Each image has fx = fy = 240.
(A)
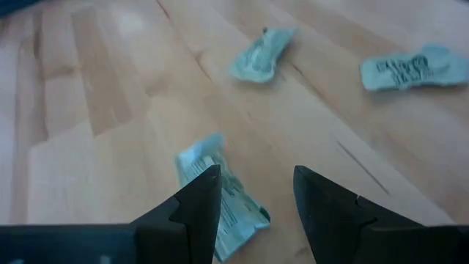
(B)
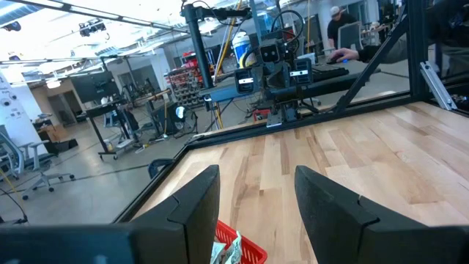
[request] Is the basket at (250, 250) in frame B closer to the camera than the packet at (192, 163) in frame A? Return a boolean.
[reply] false
